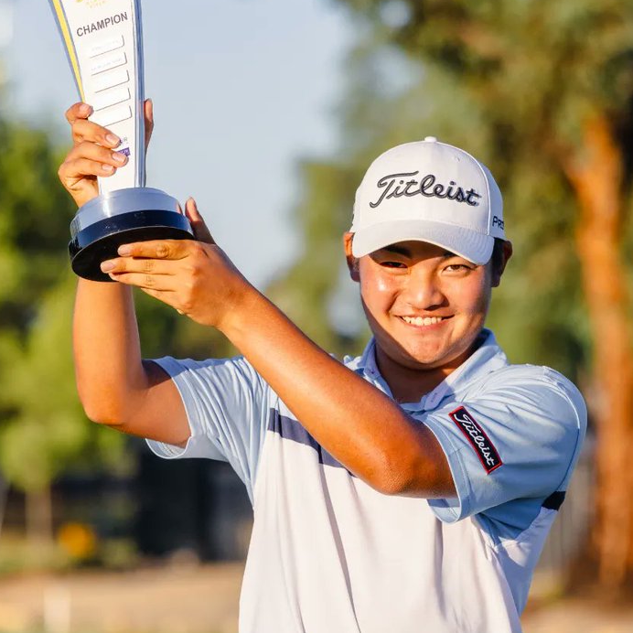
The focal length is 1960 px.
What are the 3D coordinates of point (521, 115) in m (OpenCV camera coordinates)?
(2.42, -2.37, 23.17)

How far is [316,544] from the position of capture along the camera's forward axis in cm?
329

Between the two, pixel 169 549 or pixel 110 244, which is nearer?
pixel 110 244

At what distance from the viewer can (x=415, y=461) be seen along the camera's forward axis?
302 cm

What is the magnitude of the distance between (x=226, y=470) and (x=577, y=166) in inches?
571

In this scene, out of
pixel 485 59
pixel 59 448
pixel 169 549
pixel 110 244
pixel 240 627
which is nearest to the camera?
pixel 110 244

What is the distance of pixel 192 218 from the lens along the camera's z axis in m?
2.99

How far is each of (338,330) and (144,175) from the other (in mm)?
38914

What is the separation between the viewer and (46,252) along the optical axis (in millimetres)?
31182

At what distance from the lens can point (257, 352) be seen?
291 cm

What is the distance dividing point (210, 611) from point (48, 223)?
25.6 feet

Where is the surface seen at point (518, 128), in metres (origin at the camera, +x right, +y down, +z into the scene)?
(2.42, -2.25, 23.54)

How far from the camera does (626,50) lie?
2183cm

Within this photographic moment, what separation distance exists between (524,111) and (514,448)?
20038 mm

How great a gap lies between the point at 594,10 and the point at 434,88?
3.69 metres

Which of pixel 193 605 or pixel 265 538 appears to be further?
pixel 193 605

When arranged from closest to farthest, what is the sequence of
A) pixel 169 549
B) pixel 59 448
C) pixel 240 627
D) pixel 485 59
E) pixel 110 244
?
pixel 110 244, pixel 240 627, pixel 485 59, pixel 59 448, pixel 169 549

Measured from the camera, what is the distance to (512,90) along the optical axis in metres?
22.9

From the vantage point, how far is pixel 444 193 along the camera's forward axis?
3412 millimetres

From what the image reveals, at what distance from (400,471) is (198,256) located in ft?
1.54

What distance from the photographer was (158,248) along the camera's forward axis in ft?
9.40

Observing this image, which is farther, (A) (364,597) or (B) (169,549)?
(B) (169,549)

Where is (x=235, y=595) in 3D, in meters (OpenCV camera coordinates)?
(-1.15, 3.97, 27.97)
